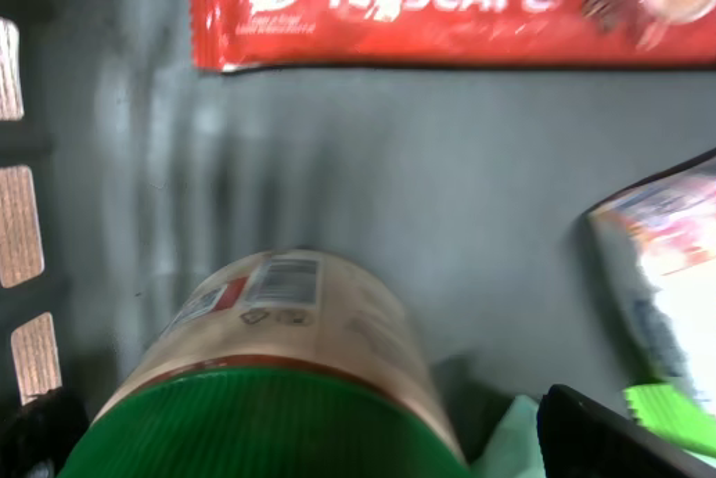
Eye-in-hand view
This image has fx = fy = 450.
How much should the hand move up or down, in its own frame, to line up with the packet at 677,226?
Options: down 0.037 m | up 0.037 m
up 0.037 m
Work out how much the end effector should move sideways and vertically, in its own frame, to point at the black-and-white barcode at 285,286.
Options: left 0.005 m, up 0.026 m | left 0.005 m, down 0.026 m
left 0.005 m, up 0.026 m
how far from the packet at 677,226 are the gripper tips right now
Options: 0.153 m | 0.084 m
0.084 m
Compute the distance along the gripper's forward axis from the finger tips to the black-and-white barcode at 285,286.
0.007 m.
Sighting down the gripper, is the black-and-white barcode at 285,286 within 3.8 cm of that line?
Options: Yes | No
Yes
